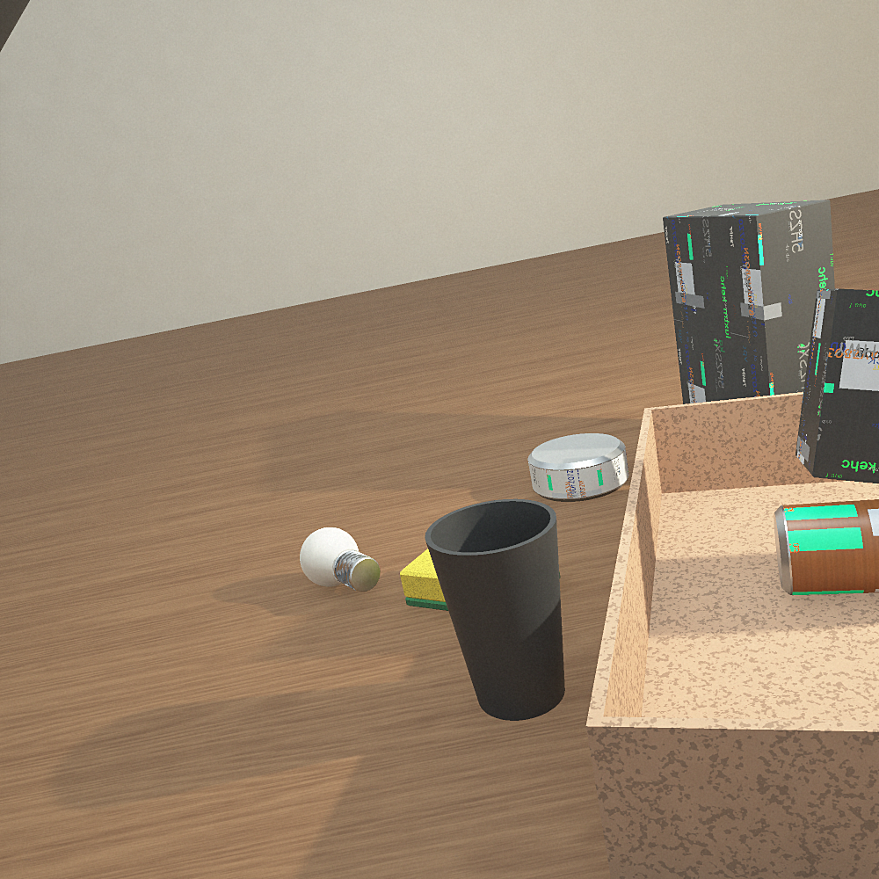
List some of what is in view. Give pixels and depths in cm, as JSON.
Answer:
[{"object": "can", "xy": [578, 467], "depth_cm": 69.1}, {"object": "bulb", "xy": [337, 561], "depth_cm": 60.0}]

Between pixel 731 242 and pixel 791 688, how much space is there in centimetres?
36.5

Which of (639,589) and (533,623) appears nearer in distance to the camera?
(533,623)

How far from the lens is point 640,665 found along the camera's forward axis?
430mm

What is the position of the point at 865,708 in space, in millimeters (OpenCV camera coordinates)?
(200, 126, 390)

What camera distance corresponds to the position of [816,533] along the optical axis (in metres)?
0.47

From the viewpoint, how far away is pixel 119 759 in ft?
1.54

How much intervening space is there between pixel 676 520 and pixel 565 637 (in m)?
0.17

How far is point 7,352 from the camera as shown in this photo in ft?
9.16

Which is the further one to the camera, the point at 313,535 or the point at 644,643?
the point at 313,535

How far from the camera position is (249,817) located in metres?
0.40

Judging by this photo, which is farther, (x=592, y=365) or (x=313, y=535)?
(x=592, y=365)

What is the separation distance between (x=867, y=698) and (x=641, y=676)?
0.345 ft

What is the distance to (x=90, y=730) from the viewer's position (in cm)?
50.5

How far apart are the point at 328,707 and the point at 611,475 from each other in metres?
0.33

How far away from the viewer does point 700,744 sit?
0.29 m

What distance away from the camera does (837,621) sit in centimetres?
46.2

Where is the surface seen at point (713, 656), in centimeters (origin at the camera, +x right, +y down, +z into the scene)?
(14.9, 11.8, 45.2)
